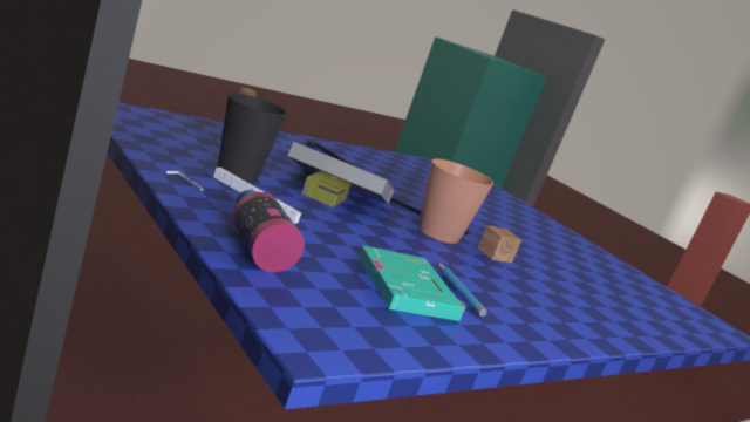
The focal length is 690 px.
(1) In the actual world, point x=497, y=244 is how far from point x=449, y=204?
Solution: 3.8 inches
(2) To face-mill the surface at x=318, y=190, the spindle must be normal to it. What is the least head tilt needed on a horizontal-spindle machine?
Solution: 1 degree
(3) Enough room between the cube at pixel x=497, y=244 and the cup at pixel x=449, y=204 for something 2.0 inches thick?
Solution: no
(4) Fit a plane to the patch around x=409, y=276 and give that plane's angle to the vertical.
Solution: 90 degrees
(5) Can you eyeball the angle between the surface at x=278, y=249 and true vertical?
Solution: 0 degrees
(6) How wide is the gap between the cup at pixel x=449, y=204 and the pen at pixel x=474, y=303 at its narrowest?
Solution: 4.4 inches
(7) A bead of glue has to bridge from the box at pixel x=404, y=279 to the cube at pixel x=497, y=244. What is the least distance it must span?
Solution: 7.2 inches
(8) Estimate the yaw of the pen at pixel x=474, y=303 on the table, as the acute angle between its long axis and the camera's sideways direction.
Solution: 69 degrees
